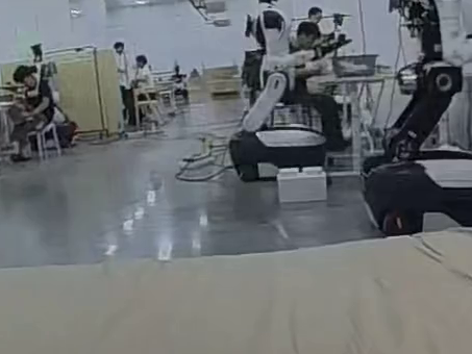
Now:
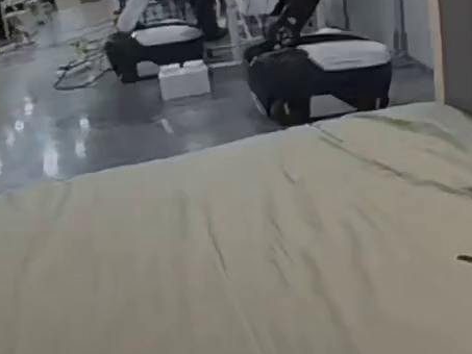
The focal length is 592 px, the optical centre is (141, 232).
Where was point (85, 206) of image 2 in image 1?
[176, 286]
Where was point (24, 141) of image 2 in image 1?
[142, 226]
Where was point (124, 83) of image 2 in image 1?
[244, 182]
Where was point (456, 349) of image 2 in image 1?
out of view
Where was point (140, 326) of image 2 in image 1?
out of view
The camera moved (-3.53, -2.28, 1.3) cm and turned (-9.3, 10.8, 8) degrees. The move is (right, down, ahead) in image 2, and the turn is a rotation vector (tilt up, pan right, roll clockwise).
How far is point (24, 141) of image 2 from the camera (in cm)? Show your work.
In image 1: (142, 226)
Lens distortion: small
With the camera's turn undone = (142, 226) rotated by (9.3, -10.8, -8) degrees = (21, 136)
Disparity in y = 136 - 141 = -5 px, too small to triangulate
Estimated depth ≈ 362.9 cm
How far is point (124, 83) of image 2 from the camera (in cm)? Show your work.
In image 1: (244, 182)
Lens distortion: small
With the camera's turn undone = (244, 182) rotated by (9.3, -10.8, -8) degrees = (118, 78)
Disparity in x = 118 - 124 = -6 px, too small to triangulate
Estimated depth ≈ 431.5 cm
